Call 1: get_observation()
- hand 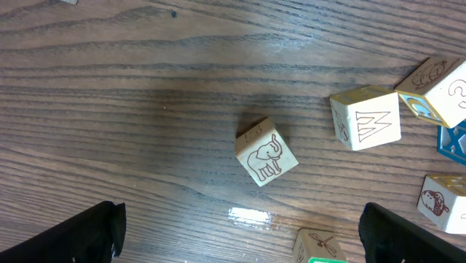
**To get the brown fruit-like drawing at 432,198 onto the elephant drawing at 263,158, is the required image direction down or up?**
Up

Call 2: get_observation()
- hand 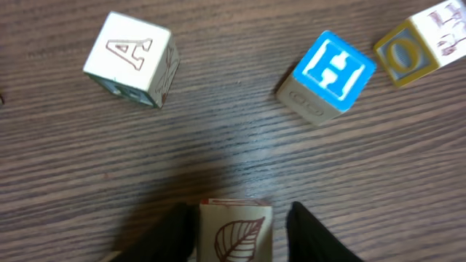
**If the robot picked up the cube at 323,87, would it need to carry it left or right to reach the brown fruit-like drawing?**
Left

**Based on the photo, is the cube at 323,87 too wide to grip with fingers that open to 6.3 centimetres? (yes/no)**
No

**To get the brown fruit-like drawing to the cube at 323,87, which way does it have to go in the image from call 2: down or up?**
Up

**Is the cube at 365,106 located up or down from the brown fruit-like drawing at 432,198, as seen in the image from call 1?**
Up

